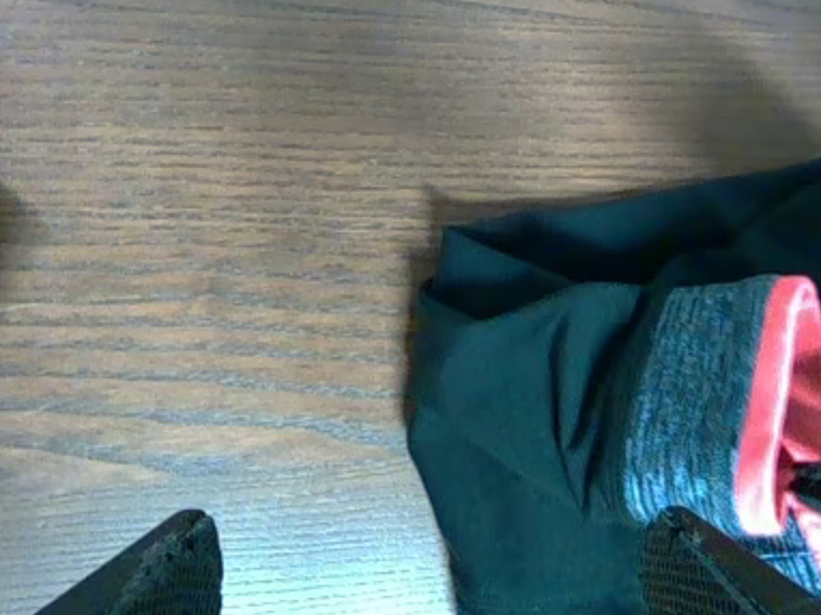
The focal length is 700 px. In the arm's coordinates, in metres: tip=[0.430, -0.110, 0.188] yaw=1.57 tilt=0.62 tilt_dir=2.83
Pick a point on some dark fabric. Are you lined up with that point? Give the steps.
Dark fabric: at (551, 276)
Going straight down, the gripper lands at: (330, 440)
Offset right in the image ≈ 0.078 m
Offset up in the image ≈ 0.064 m
Image right, in the arm's axes = (cos(yaw), sin(yaw)) = (cos(1.57), sin(1.57)) = (0.001, 1.000)
Image up, in the arm's axes = (-sin(yaw), cos(yaw)) = (-1.000, 0.001)
Move = offset right × image right + offset up × image up = 0.078 × (0.001, 1.000) + 0.064 × (-1.000, 0.001) = (-0.064, 0.078) m
Goal = tip + move = (0.430, -0.110) + (-0.064, 0.078) = (0.366, -0.032) m
Distance to move = √((-0.064)² + 0.078²) = 0.101 m
Lined up (within 0.02 m)? 0.101 ≥ 0.02, so no
